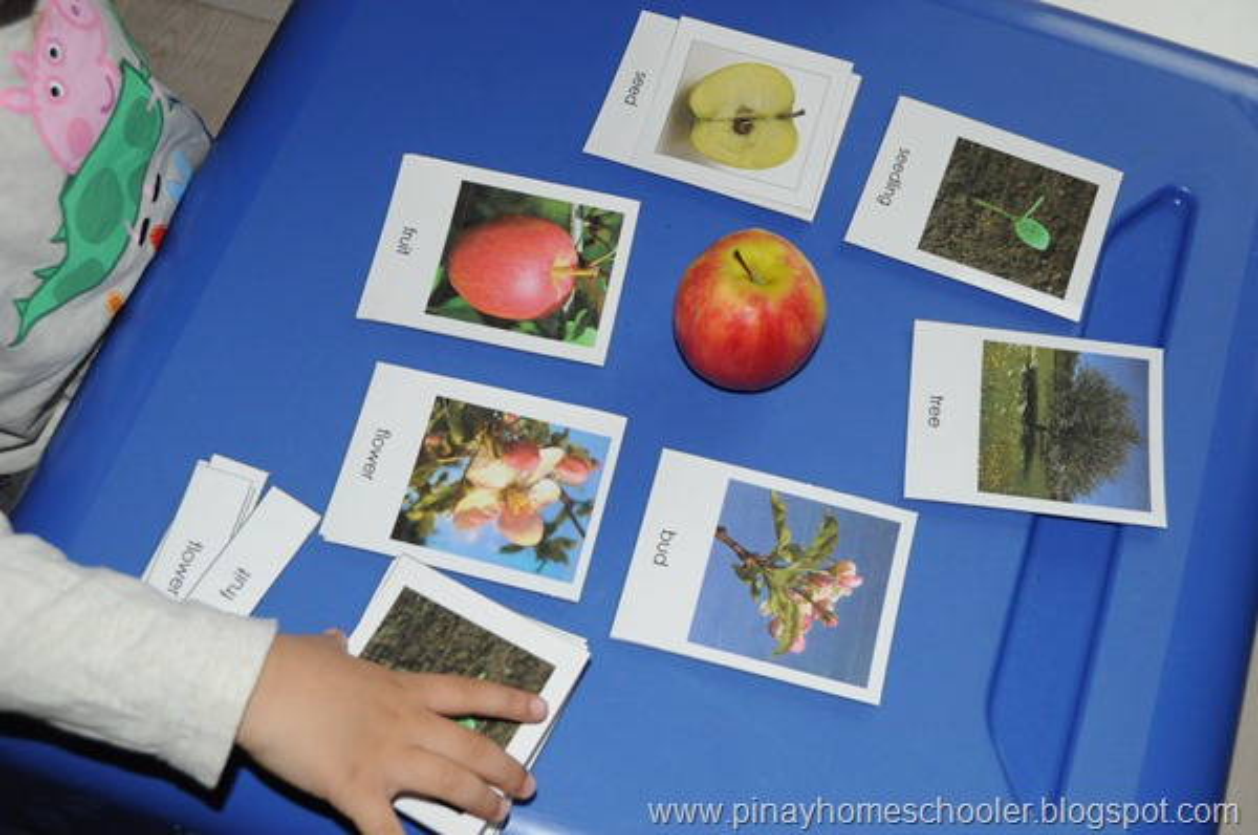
the red apple at (749, 311) depth value: 82.6 centimetres
lens-to-spot at pixel (1238, 303) distance: 89.7 centimetres
the spot at pixel (370, 592) distance from viewpoint: 83.9 centimetres
depth reading for the spot at pixel (374, 384): 86.7 centimetres
distance camera to the spot at pixel (1173, 645): 84.3 centimetres
Euclidean the red apple at (749, 311)–the spot at pixel (1173, 645): 24.2 centimetres
